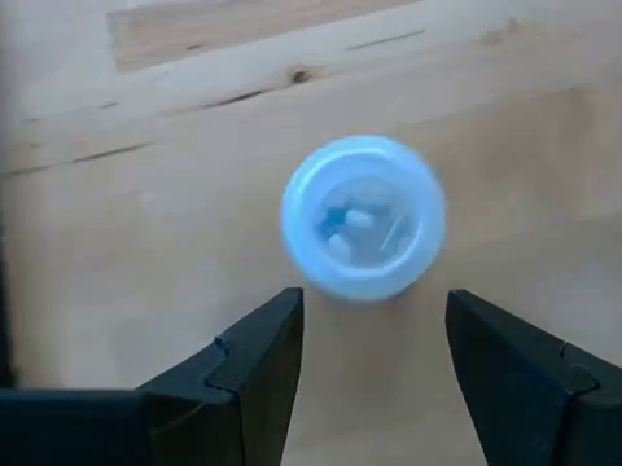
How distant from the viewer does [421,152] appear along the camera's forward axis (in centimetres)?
14.3

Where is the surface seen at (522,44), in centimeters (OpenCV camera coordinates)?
(7.5, -6.7, 14.3)

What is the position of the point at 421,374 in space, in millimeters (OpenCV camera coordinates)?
(37, 47, 135)

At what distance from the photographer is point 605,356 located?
5.00 inches

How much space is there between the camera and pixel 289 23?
15.6 centimetres

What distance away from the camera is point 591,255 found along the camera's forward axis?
0.13 m

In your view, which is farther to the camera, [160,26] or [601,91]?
[160,26]

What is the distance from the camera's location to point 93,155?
16.1 cm

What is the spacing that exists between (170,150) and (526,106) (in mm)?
128

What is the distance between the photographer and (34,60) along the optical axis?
16.9cm

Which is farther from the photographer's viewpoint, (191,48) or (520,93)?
(191,48)

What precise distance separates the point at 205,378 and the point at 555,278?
0.391ft

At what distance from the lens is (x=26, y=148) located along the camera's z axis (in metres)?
0.17

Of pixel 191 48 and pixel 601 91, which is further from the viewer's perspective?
pixel 191 48

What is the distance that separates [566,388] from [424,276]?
0.269 ft

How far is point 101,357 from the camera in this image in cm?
15.2

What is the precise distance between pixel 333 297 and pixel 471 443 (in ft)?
0.21
